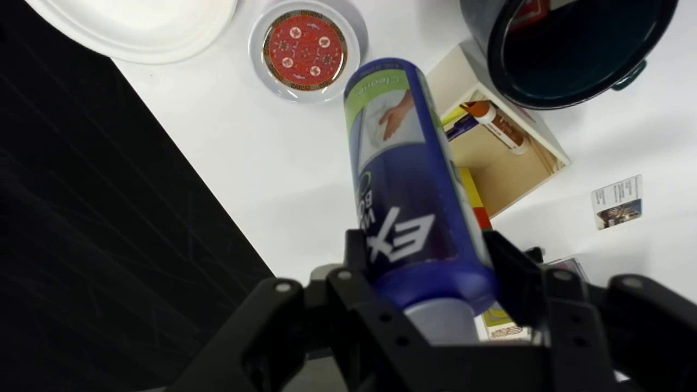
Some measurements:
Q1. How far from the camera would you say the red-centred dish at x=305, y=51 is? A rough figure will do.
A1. 31 cm.

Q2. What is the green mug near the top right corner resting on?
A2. The mug near the top right is dark blue or teal-black rather than plain green, and it is on a white surface.

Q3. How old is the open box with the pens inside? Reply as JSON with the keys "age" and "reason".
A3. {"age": null, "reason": "The photo does not show how old the box is."}

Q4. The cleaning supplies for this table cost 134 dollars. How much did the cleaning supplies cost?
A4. The cleaning supplies cost 134 dollars.

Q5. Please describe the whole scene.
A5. A black gripper holds a blue bottle with a label showing a hand over a white table. Around it are a white plate, a round dish with a red patterned centre, a dark mug, an open box with pens and a small printed card. The area to the lower left is dark.

